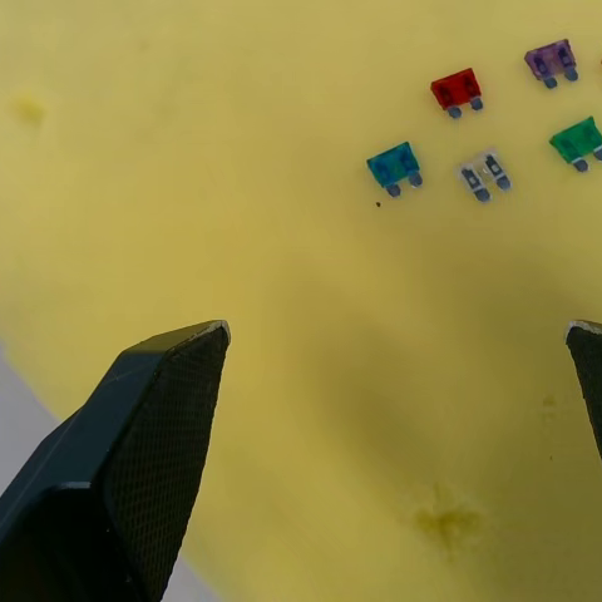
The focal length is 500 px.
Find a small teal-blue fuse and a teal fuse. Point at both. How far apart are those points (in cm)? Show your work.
Small teal-blue fuse: pixel (393, 166), depth: about 20.1 cm
Teal fuse: pixel (582, 141), depth: about 19.6 cm
Offset across the image: about 7.6 cm
Depth offset = 20.1 - 19.6 = 0.5 cm
Distance = sqrt(offset across the image^2 + depth offset^2) = sqrt(7.6^2 + 0.5^2) = 7.6 cm
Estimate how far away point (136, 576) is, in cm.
6.3
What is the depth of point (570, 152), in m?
0.195
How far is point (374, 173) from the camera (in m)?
0.201
